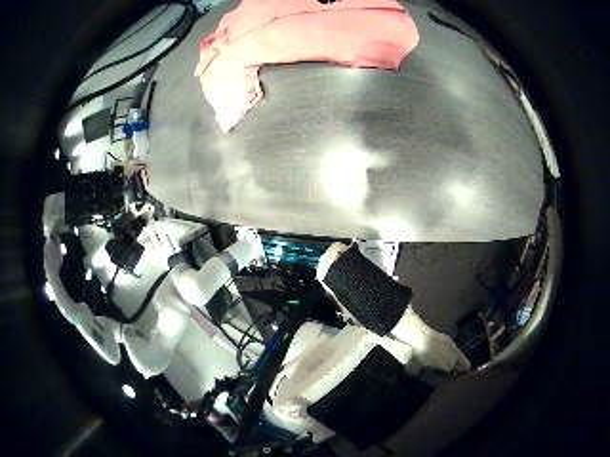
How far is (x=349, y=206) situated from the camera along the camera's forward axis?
27.9 cm

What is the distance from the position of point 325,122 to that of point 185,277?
52.5cm

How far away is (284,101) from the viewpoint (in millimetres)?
242

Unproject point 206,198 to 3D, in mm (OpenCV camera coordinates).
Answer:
(-339, -94, 464)

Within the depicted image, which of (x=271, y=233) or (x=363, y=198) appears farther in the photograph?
(x=271, y=233)

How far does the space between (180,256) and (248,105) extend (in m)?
1.671

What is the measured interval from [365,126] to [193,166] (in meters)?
0.561

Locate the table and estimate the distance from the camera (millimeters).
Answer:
(363, 153), 229 millimeters

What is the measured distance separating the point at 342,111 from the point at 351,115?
19 mm

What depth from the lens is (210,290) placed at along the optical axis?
0.360 metres

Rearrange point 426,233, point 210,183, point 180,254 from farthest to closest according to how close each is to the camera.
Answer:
point 180,254 → point 210,183 → point 426,233

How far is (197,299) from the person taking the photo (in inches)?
12.89

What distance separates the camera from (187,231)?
1549mm

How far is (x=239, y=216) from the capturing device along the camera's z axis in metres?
0.422

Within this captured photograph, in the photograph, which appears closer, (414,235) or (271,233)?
(414,235)

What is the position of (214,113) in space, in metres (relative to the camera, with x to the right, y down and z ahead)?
(-0.252, -0.330, 0.314)

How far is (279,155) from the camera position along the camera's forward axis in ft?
0.970

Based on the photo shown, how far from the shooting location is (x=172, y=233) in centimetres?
167.9
